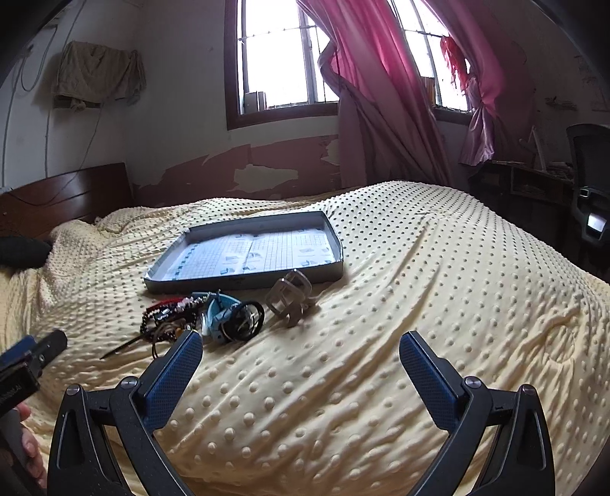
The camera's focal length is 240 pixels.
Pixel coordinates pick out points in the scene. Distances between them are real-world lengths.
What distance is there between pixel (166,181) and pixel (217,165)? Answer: Approx. 40.6 centimetres.
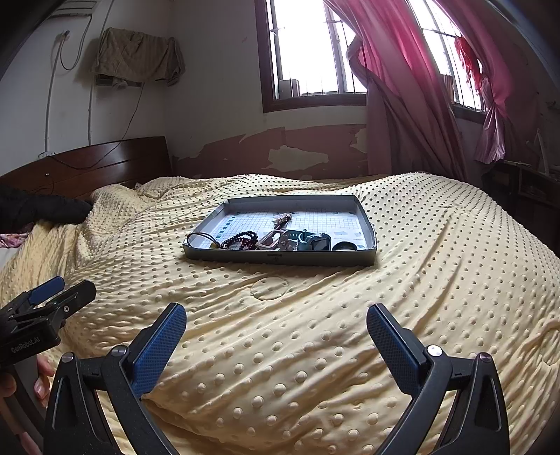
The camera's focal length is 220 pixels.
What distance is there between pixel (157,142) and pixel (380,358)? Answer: Approx. 179.2 centimetres.
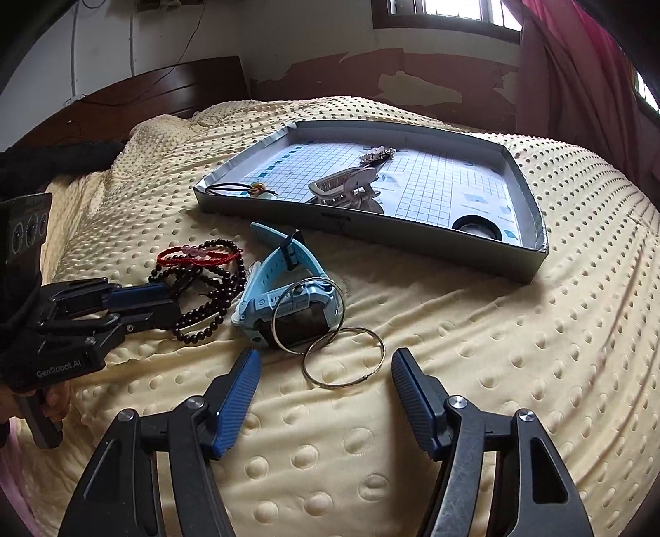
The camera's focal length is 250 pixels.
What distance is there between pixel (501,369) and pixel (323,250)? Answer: Approx. 14.4 centimetres.
